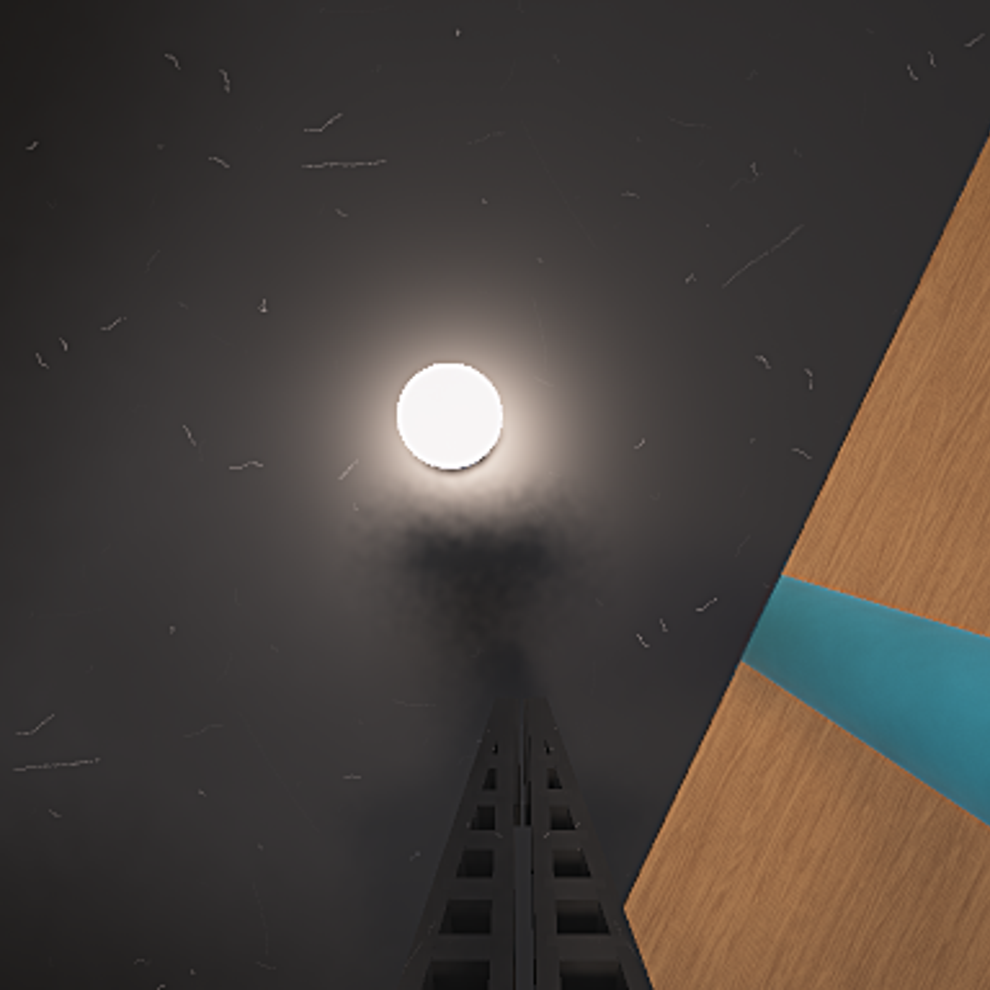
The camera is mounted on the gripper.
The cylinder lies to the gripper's left.
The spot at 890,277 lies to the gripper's right.
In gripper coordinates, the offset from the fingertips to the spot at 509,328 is 0.004 meters to the left, 0.052 meters up and 0.158 meters forward.
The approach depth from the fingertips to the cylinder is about 0.114 meters.
